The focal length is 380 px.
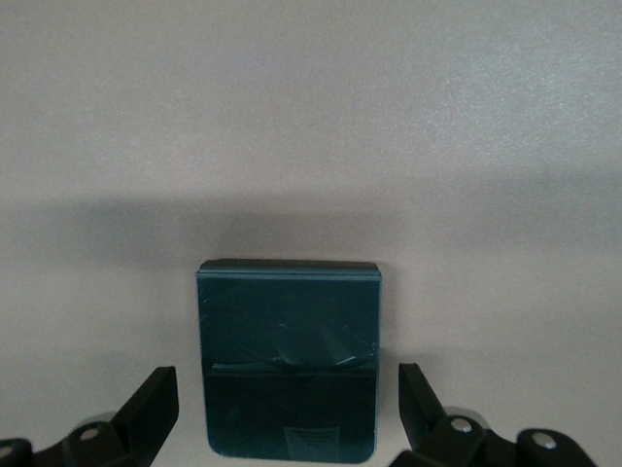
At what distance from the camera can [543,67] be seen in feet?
0.440

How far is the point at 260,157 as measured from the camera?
0.147 metres

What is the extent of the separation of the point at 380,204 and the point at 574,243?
77 millimetres

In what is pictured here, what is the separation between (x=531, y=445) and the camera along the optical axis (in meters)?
0.094

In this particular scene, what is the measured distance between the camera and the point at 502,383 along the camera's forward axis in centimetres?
15.7

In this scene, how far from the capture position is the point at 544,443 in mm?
93

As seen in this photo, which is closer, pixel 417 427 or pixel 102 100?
pixel 417 427

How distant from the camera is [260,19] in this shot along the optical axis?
13.8cm

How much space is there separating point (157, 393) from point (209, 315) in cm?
3.1

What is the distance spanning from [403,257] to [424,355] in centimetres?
4.4

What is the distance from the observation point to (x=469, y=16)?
0.436ft

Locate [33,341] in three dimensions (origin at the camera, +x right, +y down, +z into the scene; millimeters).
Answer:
(-127, 48, 169)

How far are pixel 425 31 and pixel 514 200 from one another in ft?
0.233

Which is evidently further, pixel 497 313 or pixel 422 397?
pixel 497 313

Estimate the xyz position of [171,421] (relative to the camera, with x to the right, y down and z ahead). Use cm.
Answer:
(-5.4, 7.1, 14.2)

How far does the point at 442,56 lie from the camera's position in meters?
0.136

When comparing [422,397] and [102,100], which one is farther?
[102,100]
